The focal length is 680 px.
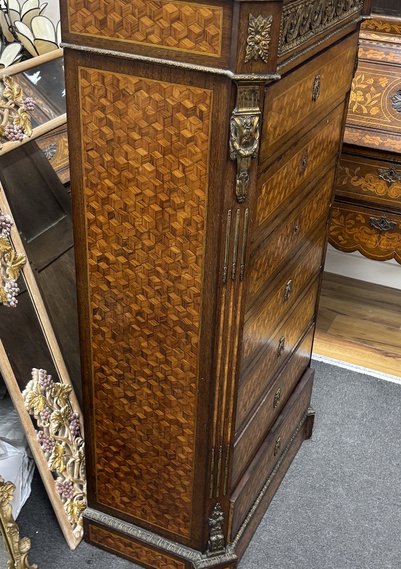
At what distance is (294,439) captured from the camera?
2378 millimetres

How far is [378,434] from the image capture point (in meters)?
2.54

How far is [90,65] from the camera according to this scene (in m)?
1.40

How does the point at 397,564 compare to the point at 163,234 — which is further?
the point at 397,564

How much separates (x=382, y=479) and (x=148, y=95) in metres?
1.61

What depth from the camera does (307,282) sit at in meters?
2.17

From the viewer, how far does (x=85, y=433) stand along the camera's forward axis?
1.92m

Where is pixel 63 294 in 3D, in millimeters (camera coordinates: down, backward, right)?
(32, -2109, -423)

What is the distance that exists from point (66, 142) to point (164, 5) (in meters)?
1.04

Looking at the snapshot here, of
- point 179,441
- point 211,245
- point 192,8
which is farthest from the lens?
point 179,441

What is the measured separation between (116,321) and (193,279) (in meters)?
0.27

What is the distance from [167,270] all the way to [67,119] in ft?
1.33

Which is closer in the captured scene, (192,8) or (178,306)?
(192,8)

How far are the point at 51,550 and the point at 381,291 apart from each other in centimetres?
207

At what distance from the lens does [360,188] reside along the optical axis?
104 inches

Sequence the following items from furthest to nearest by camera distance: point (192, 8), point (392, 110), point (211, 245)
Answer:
point (392, 110), point (211, 245), point (192, 8)

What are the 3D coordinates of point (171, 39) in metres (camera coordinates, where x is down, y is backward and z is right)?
(-0.47, -1.27, -0.05)

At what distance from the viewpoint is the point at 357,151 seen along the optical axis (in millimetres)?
2600

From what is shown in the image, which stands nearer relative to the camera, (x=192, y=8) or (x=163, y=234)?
(x=192, y=8)

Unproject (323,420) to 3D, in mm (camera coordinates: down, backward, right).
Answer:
(513, -2596, 466)

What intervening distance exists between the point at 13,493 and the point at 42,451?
0.20 metres

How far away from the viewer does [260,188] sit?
1.48 meters

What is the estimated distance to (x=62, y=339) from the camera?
6.79 feet
